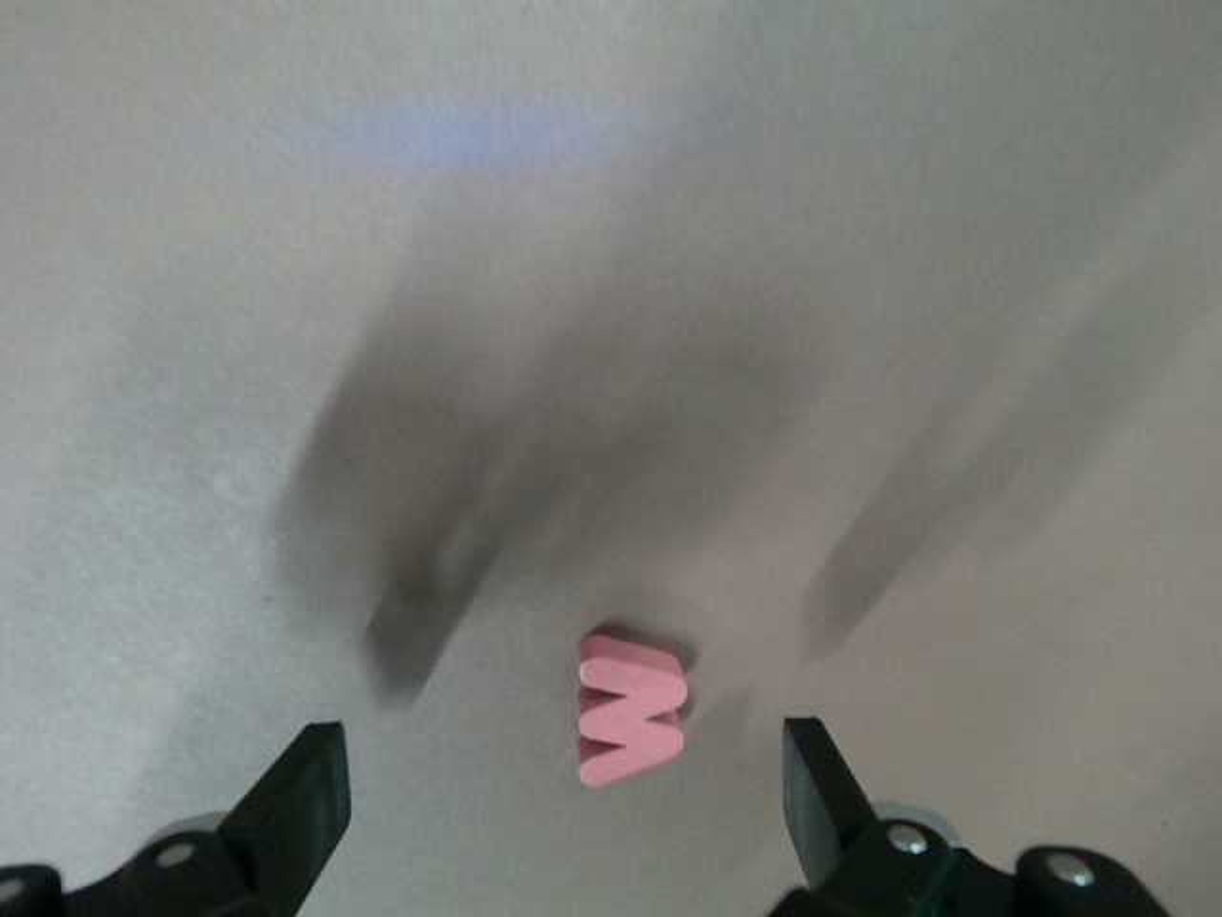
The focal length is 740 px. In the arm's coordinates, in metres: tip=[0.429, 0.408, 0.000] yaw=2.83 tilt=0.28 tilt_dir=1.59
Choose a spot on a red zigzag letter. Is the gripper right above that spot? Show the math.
Red zigzag letter: pixel (634, 692)
Going straight down, the gripper lands at: (565, 714)
Gap right in the picture ≈ 0.016 m
Gap up in the picture ≈ 0.010 m
Picture right, in the arm's axes = (cos(yaw), sin(yaw)) = (cos(2.83), sin(2.83)) = (-0.952, 0.307)
Picture up, in the arm's axes = (-sin(yaw), cos(yaw)) = (-0.307, -0.952)
Move = gap right × picture right + gap up × picture up = 0.016 × (-0.952, 0.307) + 0.010 × (-0.307, -0.952) = (-0.018, -0.005) m
Target = tip + move = (0.429, 0.408) + (-0.018, -0.005) = (0.411, 0.403) m
Length of the move = √((-0.018)² + (-0.005)²) = 0.019 m
Lined up (within 0.02 m)? 0.019 < 0.02, so yes
